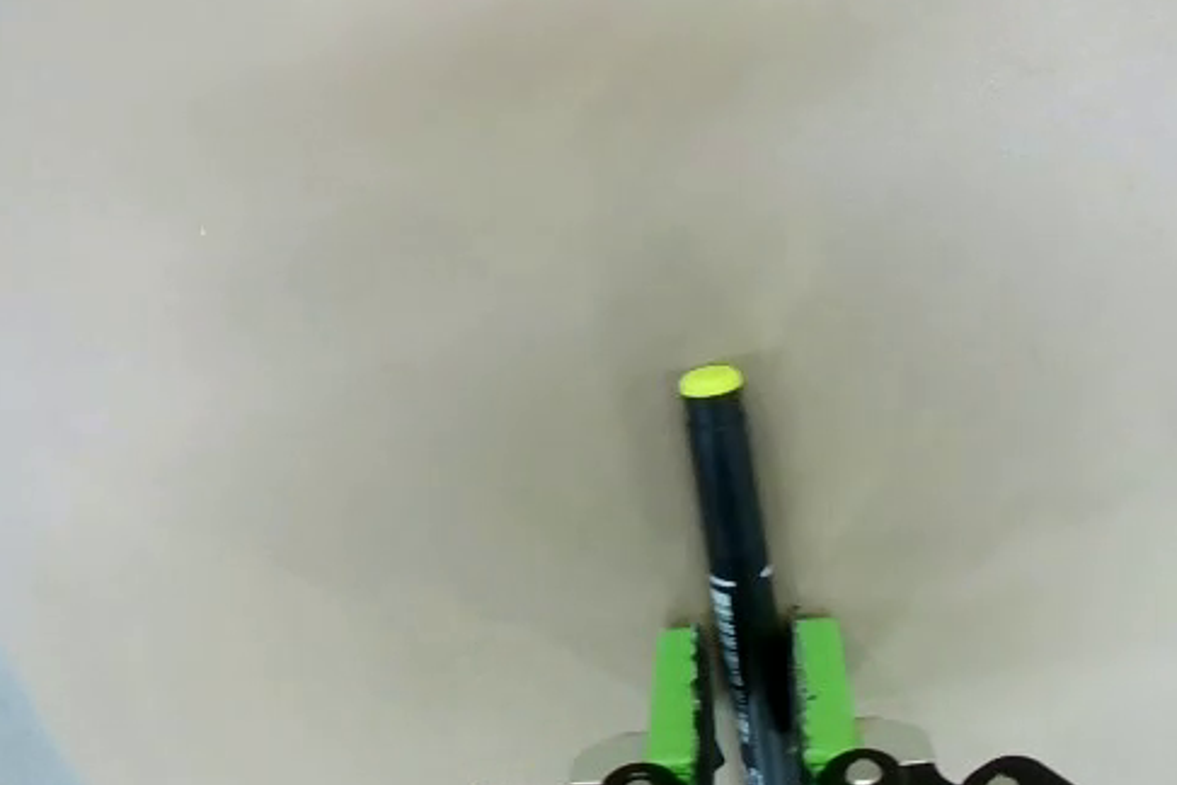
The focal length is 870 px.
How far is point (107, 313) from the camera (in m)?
0.142
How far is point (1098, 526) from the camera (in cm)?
14.9
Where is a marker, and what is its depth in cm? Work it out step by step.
Position in the image: (751, 628)
Edges: (723, 652), (787, 642)
Size in pixels = sqrt((787 - 723)**2 + (652 - 642)**2) = 65 px
True size ~ 1.2 cm
Depth = focal length * true size / size in pixels = 870 * 1.2 / 65 = 16.1 cm
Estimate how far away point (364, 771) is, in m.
0.182
